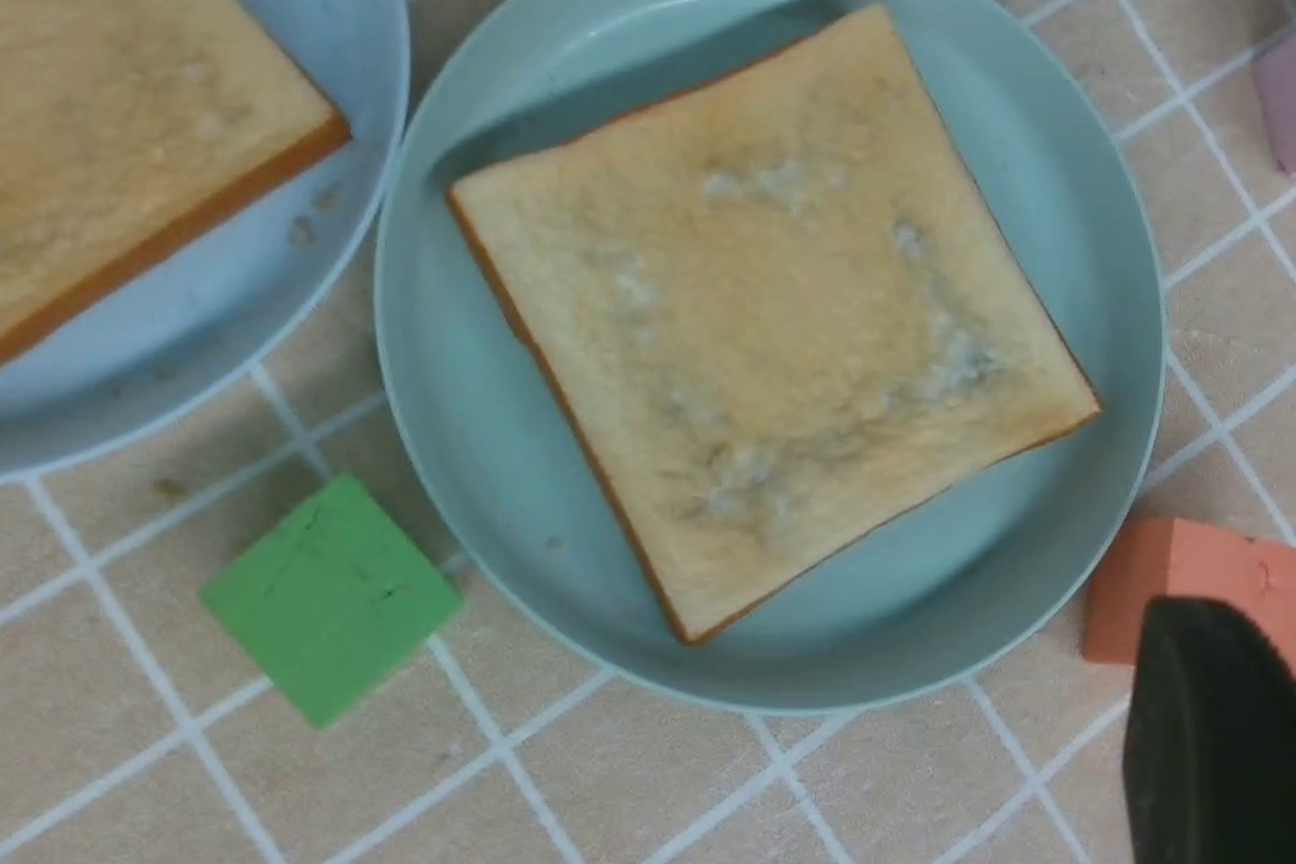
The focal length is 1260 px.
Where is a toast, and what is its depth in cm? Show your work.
Location: (770, 301)
Opposite edges: (665, 101), (888, 520)
Apparent span = √((888 − 665)² + (520 − 101)²) = 475 px
Actual span ≈ 11.0 cm
Distance = focal length × actual span / apparent span = 1260 × 11.0 / 475 = 29.2 cm
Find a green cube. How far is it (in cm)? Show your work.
Location: (335, 595)
Opposite edges: (271, 531), (392, 668)
Apparent span = √((392 − 271)² + (668 − 531)²) = 183 px
Actual span ≈ 3.5 cm
Distance = focal length × actual span / apparent span = 1260 × 3.5 / 183 = 24.1 cm
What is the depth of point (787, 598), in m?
0.294
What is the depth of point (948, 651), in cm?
28.7
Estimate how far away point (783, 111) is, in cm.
30.0
